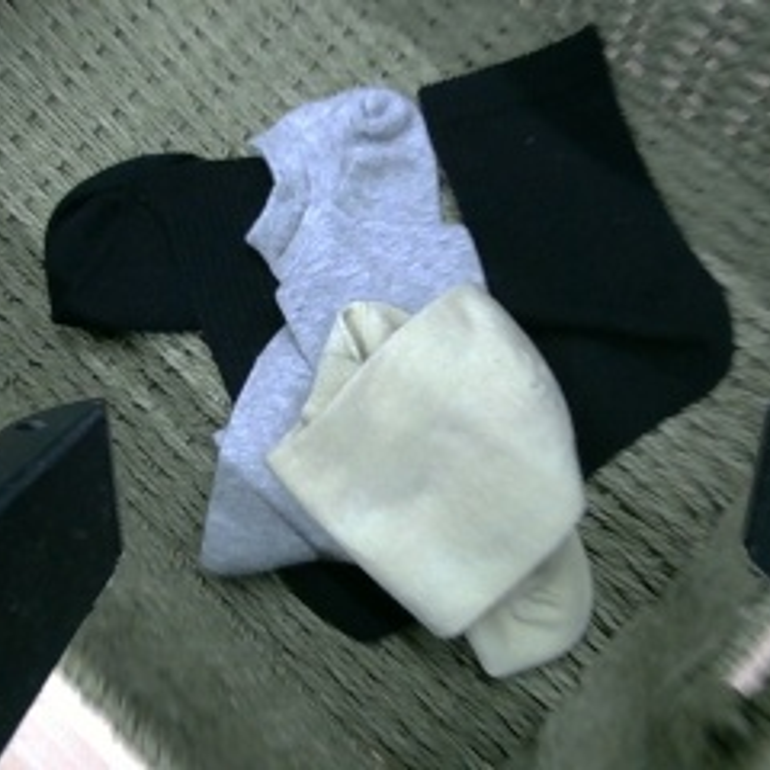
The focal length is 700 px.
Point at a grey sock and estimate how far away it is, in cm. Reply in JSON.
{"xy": [354, 242], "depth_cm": 25.0}
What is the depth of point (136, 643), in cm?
16.3
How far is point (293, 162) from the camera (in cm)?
25.4
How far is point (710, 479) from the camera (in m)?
0.241
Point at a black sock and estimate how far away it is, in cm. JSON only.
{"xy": [601, 280], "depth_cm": 25.0}
